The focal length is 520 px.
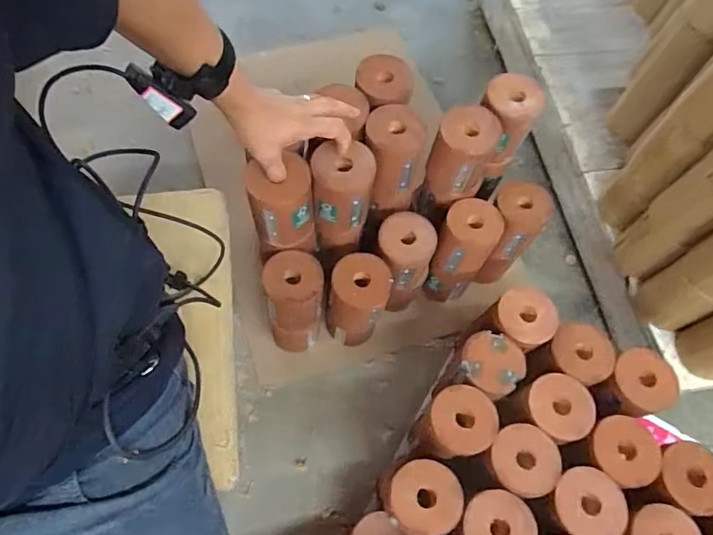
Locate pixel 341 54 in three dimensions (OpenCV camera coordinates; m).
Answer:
(-0.033, -0.456, 1.118)

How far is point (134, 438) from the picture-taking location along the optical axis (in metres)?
0.415

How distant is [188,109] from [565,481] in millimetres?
576

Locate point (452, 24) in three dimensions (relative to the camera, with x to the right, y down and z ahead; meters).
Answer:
(0.220, -0.562, 1.225)

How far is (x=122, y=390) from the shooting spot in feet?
1.327

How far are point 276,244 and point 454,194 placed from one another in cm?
26.4

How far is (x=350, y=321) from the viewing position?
2.293 feet

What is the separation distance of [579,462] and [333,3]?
1073 mm

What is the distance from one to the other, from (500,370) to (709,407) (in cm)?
45.0

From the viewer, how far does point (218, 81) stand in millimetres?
495

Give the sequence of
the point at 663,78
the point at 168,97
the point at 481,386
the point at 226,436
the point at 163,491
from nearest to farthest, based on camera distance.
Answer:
the point at 163,491 → the point at 168,97 → the point at 226,436 → the point at 481,386 → the point at 663,78

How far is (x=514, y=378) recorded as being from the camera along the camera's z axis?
64.6cm

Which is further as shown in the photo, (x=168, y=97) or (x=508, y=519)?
(x=508, y=519)

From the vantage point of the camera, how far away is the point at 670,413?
2.786 feet

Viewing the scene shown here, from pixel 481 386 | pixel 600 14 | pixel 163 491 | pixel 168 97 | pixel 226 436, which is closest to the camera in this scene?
pixel 163 491

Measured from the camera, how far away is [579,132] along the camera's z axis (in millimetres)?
939

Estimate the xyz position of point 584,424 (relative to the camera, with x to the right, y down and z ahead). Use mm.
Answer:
(267, 185, 632)

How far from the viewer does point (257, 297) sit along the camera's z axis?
84.7 cm

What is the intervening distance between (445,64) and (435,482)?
0.969 metres

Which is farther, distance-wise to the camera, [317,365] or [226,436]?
[317,365]

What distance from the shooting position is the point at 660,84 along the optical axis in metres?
0.863

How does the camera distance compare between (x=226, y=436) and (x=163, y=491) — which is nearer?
(x=163, y=491)

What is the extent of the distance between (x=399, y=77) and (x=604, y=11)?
2.073ft
